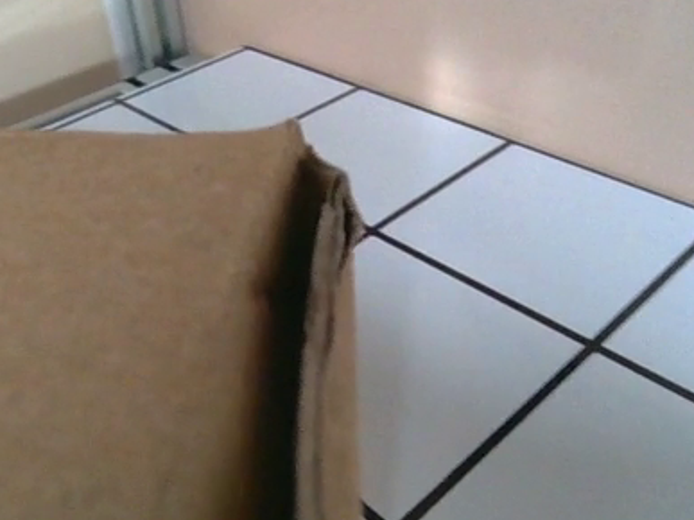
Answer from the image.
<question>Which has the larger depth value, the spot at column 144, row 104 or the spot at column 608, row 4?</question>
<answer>Of the spot at column 144, row 104 and the spot at column 608, row 4, the one sitting further away is the spot at column 144, row 104.</answer>
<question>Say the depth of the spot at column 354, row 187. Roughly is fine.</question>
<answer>The spot at column 354, row 187 sits 329 mm from the camera.</answer>
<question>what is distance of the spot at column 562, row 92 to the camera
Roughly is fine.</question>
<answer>The camera's distance to the spot at column 562, row 92 comes out to 328 mm.</answer>
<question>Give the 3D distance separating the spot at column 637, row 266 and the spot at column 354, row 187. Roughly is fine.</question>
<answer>In the real scene, the spot at column 637, row 266 and the spot at column 354, row 187 are separated by 122 mm, point to point.</answer>
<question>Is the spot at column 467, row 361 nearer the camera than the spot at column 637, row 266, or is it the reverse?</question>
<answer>Of the spot at column 467, row 361 and the spot at column 637, row 266, the shallower in depth is the spot at column 467, row 361.</answer>
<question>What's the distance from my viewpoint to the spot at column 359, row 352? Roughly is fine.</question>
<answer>From the viewpoint of this photo, the spot at column 359, row 352 is 244 mm away.</answer>
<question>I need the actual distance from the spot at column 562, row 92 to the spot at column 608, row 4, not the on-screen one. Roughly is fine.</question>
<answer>The real-world distance between the spot at column 562, row 92 and the spot at column 608, row 4 is approximately 42 mm.</answer>
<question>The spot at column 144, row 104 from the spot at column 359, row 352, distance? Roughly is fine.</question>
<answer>The segment joining the spot at column 144, row 104 and the spot at column 359, row 352 has a length of 237 mm.</answer>
